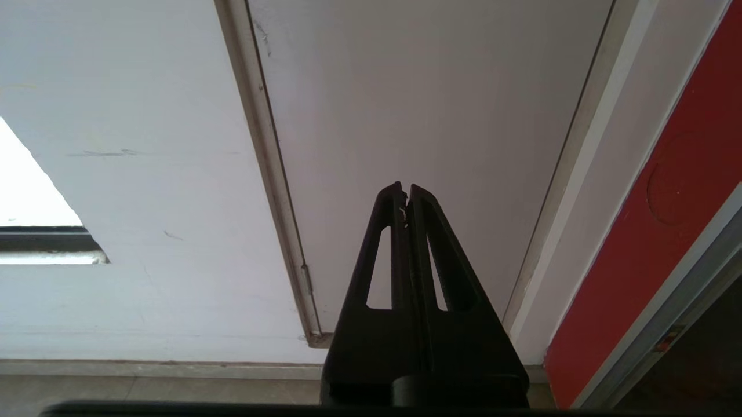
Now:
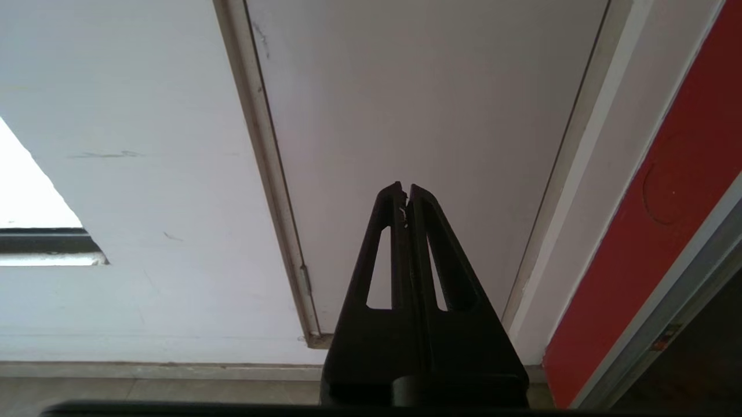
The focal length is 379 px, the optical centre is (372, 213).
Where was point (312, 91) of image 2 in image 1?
[314, 89]
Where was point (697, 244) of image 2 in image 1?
[702, 246]
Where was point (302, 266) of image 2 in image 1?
[303, 266]
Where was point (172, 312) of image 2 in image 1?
[172, 311]
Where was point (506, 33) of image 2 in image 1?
[509, 31]
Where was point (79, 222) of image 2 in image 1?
[79, 221]
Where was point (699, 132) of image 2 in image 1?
[705, 132]
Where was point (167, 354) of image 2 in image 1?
[167, 353]
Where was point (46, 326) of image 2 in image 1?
[47, 325]
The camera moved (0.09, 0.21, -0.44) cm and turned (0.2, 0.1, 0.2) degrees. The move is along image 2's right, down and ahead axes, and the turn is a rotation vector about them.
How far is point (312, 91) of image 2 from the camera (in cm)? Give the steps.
Match in image 1: (314, 89)
Lens distortion: small
Without the rotation = (314, 89) rotated by (-0.2, -0.1, -0.2) degrees = (313, 91)
Disparity in x = 313 - 312 = 1 px, too small to triangulate
Depth by eye ≈ 67.7 cm
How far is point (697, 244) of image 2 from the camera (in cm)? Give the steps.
Match in image 1: (702, 246)
Lens distortion: small
Without the rotation = (702, 246) rotated by (-0.2, -0.1, -0.2) degrees = (701, 246)
Disparity in x = 701 - 697 = 4 px, too small to triangulate
Depth by eye ≈ 56.1 cm
